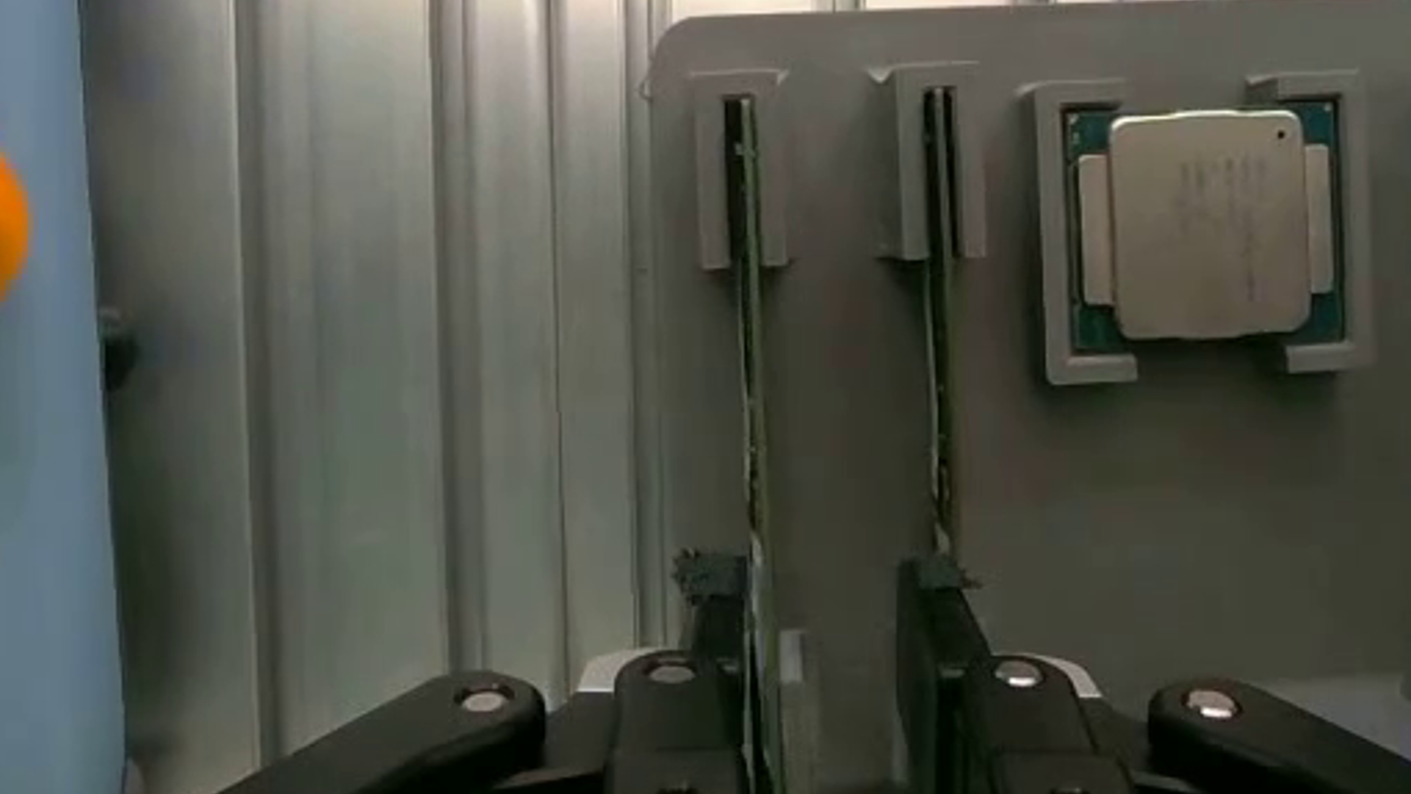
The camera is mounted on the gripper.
Ignore everything else; how wide is the square silver processor chip seen at (1207, 181)?
Answer: About 38mm, judging by the image.
